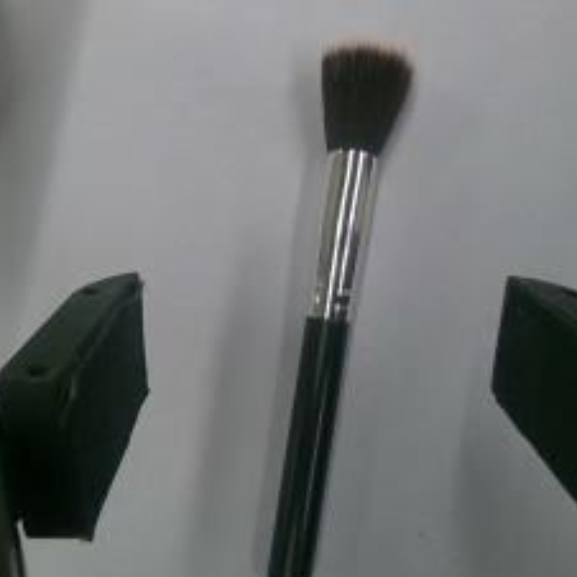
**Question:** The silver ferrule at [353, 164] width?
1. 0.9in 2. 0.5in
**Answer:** 2. 0.5in

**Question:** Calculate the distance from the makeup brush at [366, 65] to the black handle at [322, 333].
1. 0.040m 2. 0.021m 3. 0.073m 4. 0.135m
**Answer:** 3. 0.073m

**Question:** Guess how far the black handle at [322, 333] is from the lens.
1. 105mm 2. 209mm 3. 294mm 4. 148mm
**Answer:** 4. 148mm

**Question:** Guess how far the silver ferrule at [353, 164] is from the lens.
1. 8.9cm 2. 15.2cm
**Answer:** 2. 15.2cm

